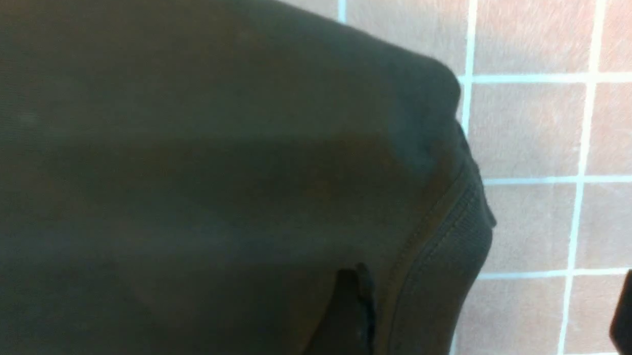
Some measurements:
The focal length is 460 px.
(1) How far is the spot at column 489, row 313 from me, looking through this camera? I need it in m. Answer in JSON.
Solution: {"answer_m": 0.190}
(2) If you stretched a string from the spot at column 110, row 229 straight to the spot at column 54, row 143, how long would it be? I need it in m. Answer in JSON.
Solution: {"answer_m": 0.035}
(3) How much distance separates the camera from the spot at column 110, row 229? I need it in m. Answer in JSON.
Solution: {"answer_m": 0.169}
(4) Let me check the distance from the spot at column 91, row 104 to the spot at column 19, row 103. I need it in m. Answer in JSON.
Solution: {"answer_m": 0.024}
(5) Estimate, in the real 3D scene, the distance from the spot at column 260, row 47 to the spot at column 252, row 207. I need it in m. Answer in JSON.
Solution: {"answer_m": 0.057}
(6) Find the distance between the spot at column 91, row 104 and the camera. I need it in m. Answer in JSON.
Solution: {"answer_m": 0.161}
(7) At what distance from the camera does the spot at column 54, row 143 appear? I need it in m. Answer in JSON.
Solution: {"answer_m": 0.162}
